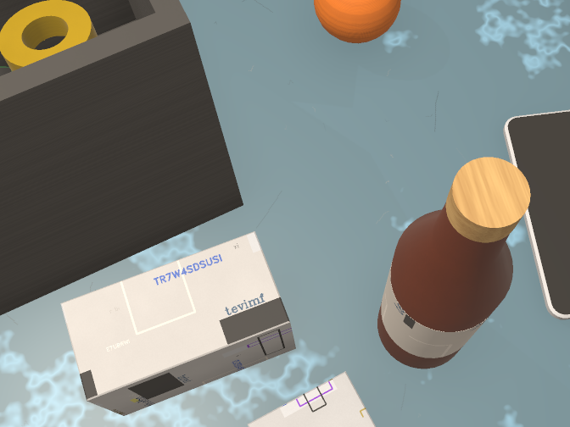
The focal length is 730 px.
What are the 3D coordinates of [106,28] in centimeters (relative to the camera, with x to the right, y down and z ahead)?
(-14.4, -15.0, 59.1)

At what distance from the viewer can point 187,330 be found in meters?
0.42

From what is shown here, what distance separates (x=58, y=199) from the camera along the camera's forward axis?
0.41 meters

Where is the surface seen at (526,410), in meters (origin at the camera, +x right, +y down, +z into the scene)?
(0.157, 0.129, 0.470)

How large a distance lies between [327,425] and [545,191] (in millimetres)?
228

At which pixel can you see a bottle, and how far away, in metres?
(453,265), 0.323 metres

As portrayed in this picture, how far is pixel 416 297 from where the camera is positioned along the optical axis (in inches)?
13.98

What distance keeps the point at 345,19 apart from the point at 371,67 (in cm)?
5.1

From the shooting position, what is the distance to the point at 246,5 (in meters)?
0.60

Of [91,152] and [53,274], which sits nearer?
[91,152]

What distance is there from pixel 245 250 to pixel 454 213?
0.583 ft

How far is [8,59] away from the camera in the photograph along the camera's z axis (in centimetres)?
48.9

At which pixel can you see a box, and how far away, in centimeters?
(177, 326), 42.2 centimeters

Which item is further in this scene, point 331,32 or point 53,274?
point 331,32

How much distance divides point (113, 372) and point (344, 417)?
0.14 metres

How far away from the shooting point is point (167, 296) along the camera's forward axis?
42.9 cm

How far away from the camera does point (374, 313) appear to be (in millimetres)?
500

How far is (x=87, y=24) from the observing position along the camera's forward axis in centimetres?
50.0

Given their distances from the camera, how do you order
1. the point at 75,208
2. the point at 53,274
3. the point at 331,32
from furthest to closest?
the point at 331,32 > the point at 53,274 > the point at 75,208
